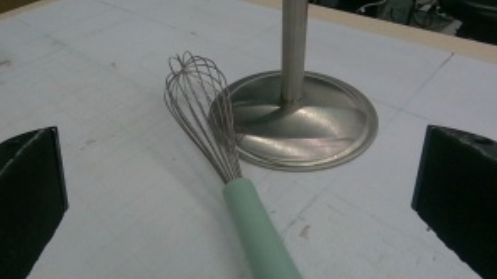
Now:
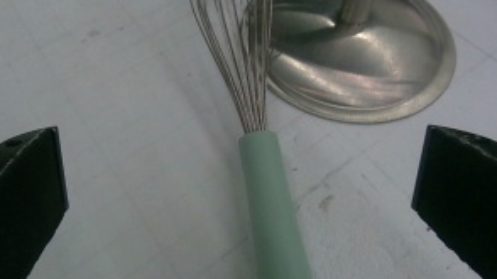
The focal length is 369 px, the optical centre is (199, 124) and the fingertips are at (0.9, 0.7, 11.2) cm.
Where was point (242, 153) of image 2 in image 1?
[227, 199]
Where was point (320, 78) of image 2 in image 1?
[277, 144]
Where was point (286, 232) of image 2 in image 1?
[275, 248]
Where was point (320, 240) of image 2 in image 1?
[308, 262]
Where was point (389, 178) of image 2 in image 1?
[351, 204]
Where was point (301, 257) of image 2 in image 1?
[292, 266]
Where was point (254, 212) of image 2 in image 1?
[245, 240]
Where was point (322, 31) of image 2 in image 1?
[271, 113]
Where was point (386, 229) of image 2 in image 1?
[359, 242]
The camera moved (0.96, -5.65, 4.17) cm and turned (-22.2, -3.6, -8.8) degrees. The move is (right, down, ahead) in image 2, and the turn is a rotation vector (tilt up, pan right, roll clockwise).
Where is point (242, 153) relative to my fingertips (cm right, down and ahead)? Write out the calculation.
In image 1: (227, 199)
Lens distortion: small
With the camera's turn undone = (227, 199) rotated by (22.2, 3.6, 8.8) degrees = (250, 60)
Parallax in y = 60 - 153 = -93 px
Pixels from centre = 60 - 124 = -64 px
Depth = (focal length * move down - pixels from centre * move ahead) / parallax = (369 * (-5.65) - (-64) * 4.17) / (-93) = (-2084.85 - (-266.88)) / (-93) = -1817.97 / (-93) = 19.5 cm
Right of the camera = (x - centre x) * depth / focal length = (242 - 199) * 19.5 / 369 = 2.3 cm
Down from the camera = (y - centre y) * depth / focal length = (153 - 124) * 19.5 / 369 = 1.5 cm
From the fingertips = (right, down, depth) - fingertips = (2.3, 1.5, 19.5) - (0.9, 0.7, 11.2) = (1.4, 0.8, 8.3) cm
Would closing now pinch that exact spot? no
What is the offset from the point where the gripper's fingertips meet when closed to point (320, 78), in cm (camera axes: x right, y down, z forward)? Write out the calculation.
In image 1: (277, 144)
Lens distortion: small
With the camera's turn undone = (277, 144) rotated by (22.2, 3.6, 8.8) degrees = (314, 11)
Parallax in y = 11 - 78 = -67 px
Pixels from centre = 11 - 124 = -113 px
Depth = (focal length * move down - pixels from centre * move ahead) / parallax = (369 * (-5.65) - (-113) * 4.17) / (-67) = (-2084.85 - (-471.21)) / (-67) = -1613.64 / (-67) = 24.1 cm
Right of the camera = (x - centre x) * depth / focal length = (320 - 199) * 24.1 / 369 = 7.9 cm
Down from the camera = (y - centre y) * depth / focal length = (78 - 124) * 24.1 / 369 = -3.0 cm
From the fingertips = (right, down, depth) - fingertips = (7.9, -3.0, 24.1) - (0.9, 0.7, 11.2) = (7.0, -3.7, 12.9) cm
Would closing now pinch that exact spot? no
